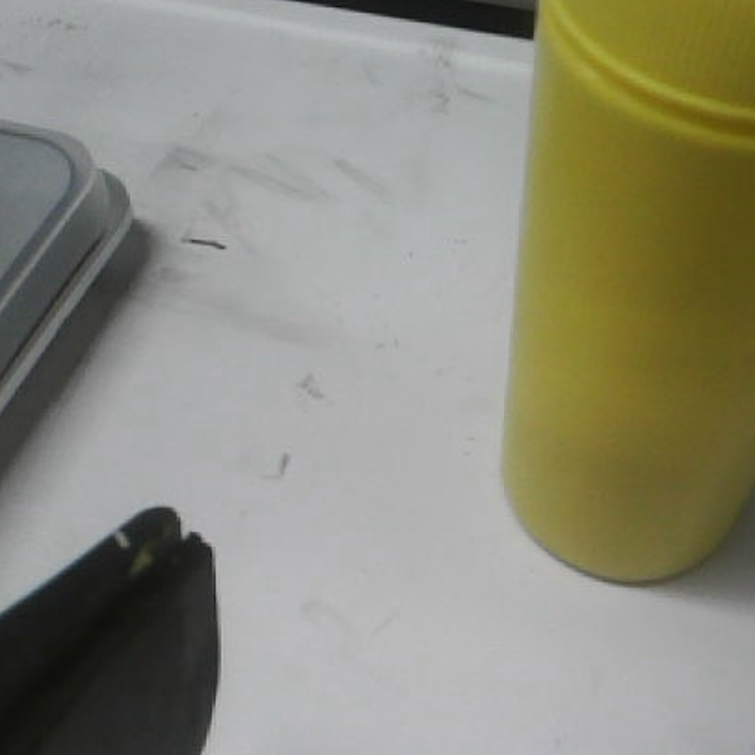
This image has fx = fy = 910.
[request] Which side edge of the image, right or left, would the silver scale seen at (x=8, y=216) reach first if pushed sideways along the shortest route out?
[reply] left
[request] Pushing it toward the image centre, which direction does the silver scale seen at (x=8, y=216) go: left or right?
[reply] right
